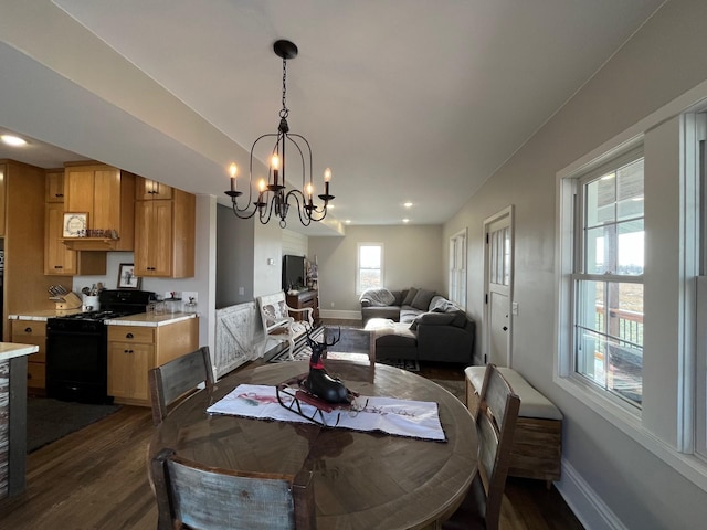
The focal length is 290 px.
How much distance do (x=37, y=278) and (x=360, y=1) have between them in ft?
15.0

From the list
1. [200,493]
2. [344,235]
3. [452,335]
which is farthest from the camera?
[344,235]

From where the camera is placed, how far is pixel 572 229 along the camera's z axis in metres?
1.99

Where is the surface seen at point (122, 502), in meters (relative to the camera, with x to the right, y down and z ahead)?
(-1.40, 1.44, 1.76)

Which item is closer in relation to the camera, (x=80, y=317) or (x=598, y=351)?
(x=598, y=351)

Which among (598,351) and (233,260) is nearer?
(598,351)

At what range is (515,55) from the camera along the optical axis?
1512 millimetres

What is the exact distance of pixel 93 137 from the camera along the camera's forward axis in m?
1.86

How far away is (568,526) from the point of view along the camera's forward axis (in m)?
1.66

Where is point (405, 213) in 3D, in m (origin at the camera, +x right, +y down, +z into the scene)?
(1.08, -1.06, 6.04)

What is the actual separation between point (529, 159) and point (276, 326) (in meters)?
3.80

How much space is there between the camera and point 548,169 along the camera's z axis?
7.19ft

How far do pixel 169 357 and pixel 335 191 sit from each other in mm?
2885

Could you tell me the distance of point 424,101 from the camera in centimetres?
193

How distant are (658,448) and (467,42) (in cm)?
200

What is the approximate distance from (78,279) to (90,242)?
2.29 feet

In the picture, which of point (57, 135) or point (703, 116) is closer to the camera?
point (703, 116)

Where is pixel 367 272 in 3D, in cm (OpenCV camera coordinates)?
(38, 20, 806)

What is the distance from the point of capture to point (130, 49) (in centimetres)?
150

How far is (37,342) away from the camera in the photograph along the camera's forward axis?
121 inches

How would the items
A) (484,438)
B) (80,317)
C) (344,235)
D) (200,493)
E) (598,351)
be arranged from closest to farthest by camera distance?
(200,493) → (484,438) → (598,351) → (80,317) → (344,235)

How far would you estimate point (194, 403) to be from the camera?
1.39 metres

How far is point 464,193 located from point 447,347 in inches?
90.1
